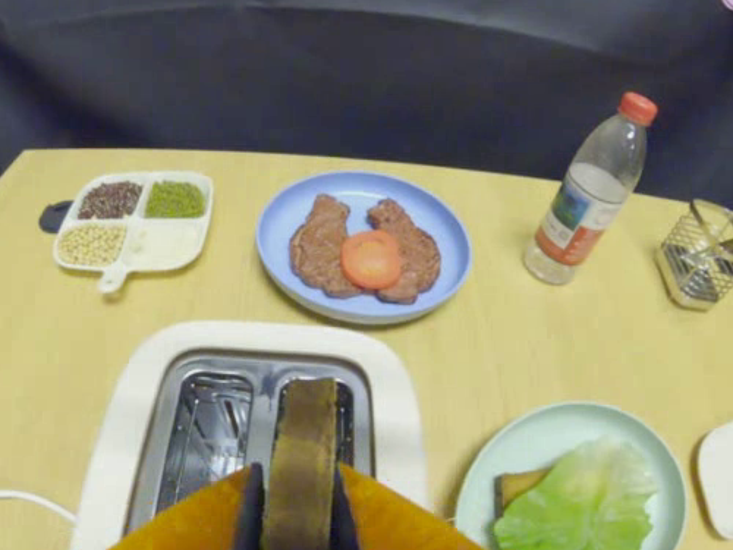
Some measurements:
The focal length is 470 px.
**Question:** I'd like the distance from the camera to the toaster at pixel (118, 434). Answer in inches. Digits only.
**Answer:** 5.6

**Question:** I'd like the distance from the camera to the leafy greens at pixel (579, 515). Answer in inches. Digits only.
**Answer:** 10.4

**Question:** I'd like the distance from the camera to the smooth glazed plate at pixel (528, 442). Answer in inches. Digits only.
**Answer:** 12.9

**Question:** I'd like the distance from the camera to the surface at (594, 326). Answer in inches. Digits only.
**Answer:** 17.6

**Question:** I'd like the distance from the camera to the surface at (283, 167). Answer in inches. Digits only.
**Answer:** 22.0

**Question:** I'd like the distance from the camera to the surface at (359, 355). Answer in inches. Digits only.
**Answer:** 7.3

